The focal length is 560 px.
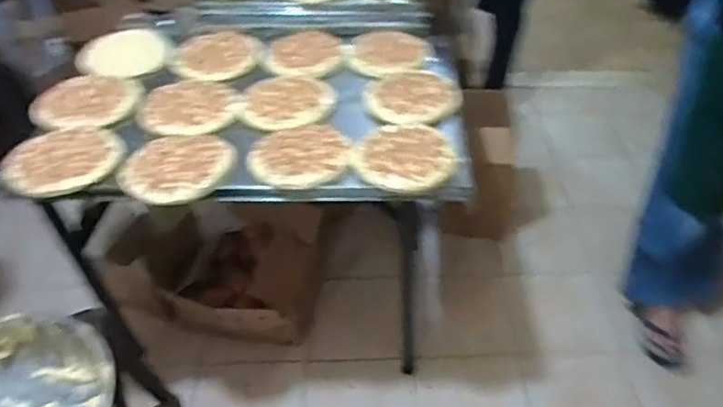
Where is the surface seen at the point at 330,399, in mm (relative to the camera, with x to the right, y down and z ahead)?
(-84, 543, 1553)

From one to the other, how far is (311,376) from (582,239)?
0.932m

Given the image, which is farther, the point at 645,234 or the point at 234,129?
the point at 645,234

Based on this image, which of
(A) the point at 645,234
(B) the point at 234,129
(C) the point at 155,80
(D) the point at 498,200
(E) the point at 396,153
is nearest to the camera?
(E) the point at 396,153

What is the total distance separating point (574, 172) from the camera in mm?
2334

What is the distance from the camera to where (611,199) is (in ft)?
7.196

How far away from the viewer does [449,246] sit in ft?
6.371

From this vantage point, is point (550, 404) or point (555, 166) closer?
point (550, 404)

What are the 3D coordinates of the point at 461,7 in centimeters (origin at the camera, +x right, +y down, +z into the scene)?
(49.1, -95.1, 273.9)

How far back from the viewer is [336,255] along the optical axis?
1.723m

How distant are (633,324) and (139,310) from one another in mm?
1448

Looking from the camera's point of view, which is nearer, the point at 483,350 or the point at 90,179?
the point at 90,179

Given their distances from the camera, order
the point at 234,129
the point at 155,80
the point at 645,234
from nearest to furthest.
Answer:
the point at 234,129 < the point at 155,80 < the point at 645,234

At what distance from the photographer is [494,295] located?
6.006 ft

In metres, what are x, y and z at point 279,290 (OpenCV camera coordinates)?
(-0.241, 0.258, 1.682)

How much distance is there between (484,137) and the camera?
73.74 inches

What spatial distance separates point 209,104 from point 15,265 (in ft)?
3.577

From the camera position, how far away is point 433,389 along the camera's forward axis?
1527 millimetres

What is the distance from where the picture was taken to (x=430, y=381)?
1.544m

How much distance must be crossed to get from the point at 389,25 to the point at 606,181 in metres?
1.196

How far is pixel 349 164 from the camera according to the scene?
1106 millimetres

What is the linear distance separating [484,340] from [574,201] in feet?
3.140

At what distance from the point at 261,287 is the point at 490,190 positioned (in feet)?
2.721
